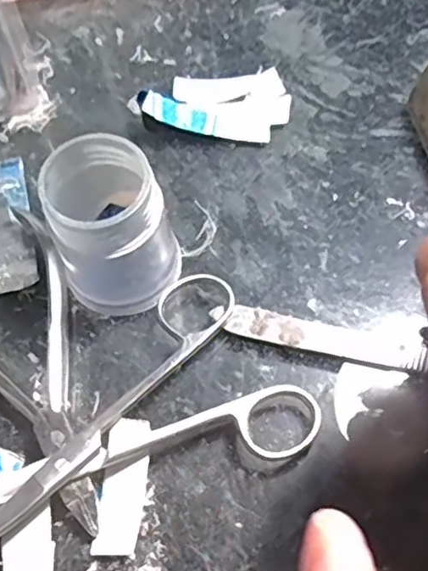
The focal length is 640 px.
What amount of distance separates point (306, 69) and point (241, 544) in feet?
0.683

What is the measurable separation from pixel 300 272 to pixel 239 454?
76mm

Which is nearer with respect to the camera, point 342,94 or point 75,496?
point 75,496

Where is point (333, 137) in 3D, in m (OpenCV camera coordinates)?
(0.051, -0.060, 0.287)

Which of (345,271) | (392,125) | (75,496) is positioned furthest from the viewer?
(392,125)

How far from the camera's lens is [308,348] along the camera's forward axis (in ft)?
0.764

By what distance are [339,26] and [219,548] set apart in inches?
9.39

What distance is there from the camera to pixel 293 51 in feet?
1.023

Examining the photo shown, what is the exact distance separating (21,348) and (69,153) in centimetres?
7.3

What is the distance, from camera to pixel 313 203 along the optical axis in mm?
270

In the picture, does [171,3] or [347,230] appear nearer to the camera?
[347,230]

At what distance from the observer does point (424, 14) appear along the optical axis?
0.318 m

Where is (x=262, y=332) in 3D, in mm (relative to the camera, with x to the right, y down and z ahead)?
(18, 18, 236)

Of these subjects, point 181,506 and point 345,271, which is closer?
point 181,506

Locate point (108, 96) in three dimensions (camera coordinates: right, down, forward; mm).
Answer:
(-46, -80, 302)

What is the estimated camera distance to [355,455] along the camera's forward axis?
8.36 inches

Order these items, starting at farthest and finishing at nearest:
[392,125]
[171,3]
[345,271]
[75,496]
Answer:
[171,3], [392,125], [345,271], [75,496]

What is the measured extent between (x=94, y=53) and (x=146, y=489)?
0.203 metres

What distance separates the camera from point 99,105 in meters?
0.299

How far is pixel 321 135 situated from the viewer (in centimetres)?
28.7

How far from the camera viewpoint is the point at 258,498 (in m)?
0.210

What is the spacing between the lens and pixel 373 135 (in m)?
0.286

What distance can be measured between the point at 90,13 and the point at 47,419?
0.663 feet
